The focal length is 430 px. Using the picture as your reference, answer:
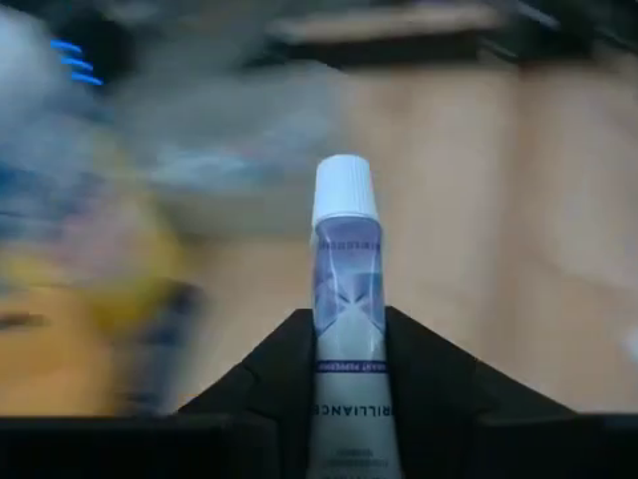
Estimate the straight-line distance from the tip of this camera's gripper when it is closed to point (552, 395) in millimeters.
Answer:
176

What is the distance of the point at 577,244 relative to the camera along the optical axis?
0.291 metres

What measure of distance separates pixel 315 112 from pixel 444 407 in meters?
0.297

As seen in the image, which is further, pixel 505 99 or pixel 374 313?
pixel 505 99

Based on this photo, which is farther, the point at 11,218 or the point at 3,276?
the point at 3,276

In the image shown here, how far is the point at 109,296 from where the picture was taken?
0.289 m

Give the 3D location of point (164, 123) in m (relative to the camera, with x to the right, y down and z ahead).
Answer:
(-0.160, -0.120, 0.440)

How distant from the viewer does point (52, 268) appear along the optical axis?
25.8 centimetres

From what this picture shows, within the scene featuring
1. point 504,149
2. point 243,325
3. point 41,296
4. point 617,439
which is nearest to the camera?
point 617,439

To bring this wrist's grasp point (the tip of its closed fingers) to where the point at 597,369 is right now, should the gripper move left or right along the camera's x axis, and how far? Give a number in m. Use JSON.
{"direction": "right", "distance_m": 0.142}

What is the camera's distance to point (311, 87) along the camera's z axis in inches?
15.37

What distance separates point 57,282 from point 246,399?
257mm

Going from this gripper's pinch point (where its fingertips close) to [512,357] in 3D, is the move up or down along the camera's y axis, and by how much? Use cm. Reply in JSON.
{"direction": "down", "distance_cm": 4.7}

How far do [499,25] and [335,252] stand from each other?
50.8 cm

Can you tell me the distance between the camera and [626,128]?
0.360 metres

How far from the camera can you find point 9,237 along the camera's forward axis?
0.780 ft

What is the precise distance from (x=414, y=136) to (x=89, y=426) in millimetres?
420

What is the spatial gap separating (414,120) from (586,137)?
0.153 meters

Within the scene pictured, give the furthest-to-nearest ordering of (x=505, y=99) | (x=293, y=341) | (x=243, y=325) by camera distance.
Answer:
(x=505, y=99) > (x=243, y=325) > (x=293, y=341)

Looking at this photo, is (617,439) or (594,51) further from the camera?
(594,51)

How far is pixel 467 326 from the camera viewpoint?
26.7 cm

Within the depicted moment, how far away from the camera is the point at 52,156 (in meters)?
0.233

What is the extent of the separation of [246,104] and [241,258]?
0.535ft

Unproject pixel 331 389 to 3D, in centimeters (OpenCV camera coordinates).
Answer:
(0.2, 2.9, 8.3)

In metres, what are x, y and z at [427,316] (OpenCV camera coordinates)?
(0.070, 0.049, 0.279)

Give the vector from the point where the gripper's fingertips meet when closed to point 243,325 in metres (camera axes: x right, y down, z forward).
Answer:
(-0.061, 0.041, 0.197)

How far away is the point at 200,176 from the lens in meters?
0.356
